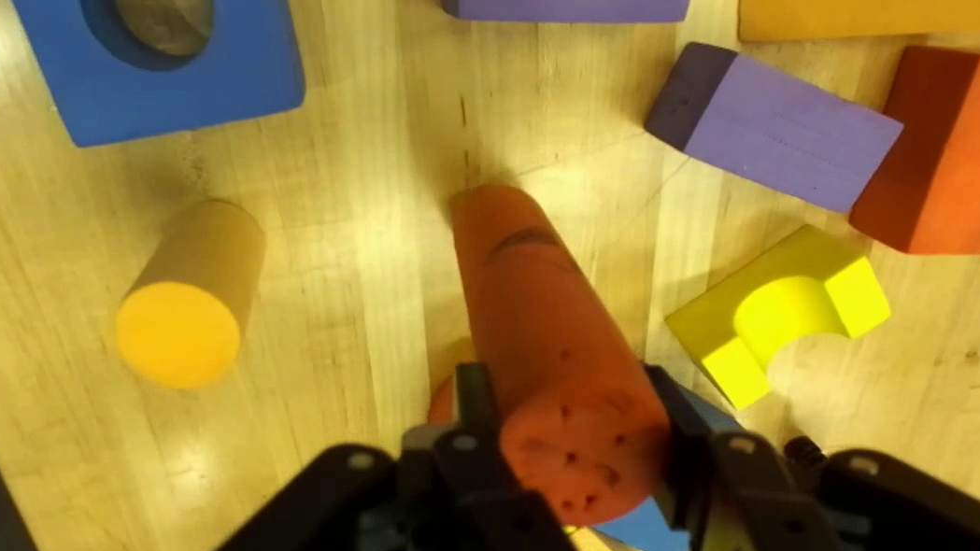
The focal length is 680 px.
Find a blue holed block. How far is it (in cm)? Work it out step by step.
Pixel: (234, 65)
Opposite edges: (42, 73), (302, 73)
Span in the image = 302 - 42 = 260 px
Actual span ~ 7.7 cm
Distance from the camera = focal length * actual span / span in the image = 680 * 7.7 / 260 = 20.1 cm
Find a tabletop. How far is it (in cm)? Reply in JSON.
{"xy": [347, 280], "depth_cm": 29.2}
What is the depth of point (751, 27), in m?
0.256
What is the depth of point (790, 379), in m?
0.351
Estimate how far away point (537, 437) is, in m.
0.134
